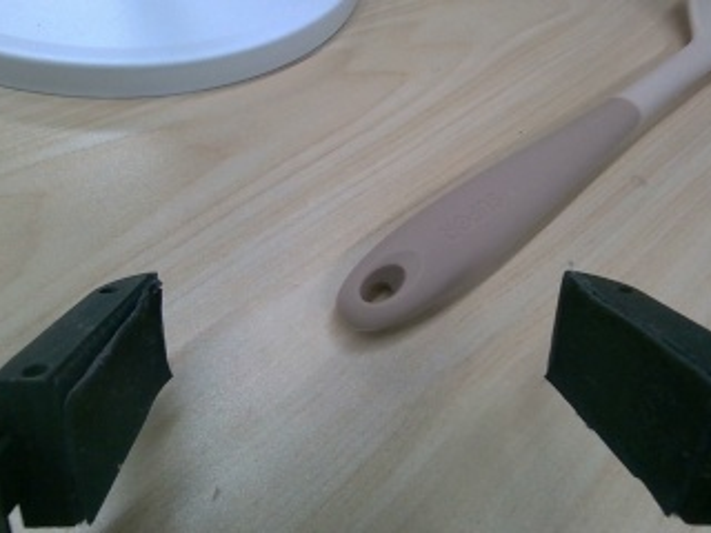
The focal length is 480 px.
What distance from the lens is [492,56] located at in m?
0.208

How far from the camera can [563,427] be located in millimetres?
127

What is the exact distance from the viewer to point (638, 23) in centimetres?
24.8

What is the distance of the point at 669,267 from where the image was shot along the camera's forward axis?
165 millimetres

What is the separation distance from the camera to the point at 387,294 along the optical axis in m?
0.128

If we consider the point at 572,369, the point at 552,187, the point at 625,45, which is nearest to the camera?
the point at 572,369

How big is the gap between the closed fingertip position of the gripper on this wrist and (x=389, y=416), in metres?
0.031

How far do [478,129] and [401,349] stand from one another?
9.5 cm

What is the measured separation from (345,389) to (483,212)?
6.6 cm

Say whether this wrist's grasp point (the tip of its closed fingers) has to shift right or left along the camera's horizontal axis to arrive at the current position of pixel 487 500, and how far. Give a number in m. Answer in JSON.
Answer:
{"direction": "right", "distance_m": 0.031}

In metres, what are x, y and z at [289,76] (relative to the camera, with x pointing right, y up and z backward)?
(-0.024, 0.069, -0.174)

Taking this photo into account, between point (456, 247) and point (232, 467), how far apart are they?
80mm

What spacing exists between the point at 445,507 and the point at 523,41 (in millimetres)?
195

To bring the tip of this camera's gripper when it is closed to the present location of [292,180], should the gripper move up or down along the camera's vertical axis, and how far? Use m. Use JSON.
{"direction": "up", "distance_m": 0.034}

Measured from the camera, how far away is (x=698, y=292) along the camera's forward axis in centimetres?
16.2

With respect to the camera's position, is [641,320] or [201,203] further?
[201,203]

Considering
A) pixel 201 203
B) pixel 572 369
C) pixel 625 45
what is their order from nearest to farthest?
pixel 572 369 → pixel 201 203 → pixel 625 45

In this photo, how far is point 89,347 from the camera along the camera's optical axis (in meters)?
0.065

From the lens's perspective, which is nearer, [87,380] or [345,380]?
[87,380]

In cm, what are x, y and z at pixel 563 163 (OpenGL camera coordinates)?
(6.9, 3.4, -16.7)

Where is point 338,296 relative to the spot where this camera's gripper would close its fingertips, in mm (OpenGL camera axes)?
(-4, 0, -13)

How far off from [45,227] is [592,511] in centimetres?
15.5

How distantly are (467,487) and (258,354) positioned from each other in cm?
5.8

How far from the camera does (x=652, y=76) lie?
21.4 cm

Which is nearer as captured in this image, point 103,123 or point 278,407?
point 278,407

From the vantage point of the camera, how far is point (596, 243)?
163 mm

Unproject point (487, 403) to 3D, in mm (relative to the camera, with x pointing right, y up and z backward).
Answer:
(33, -35, -126)
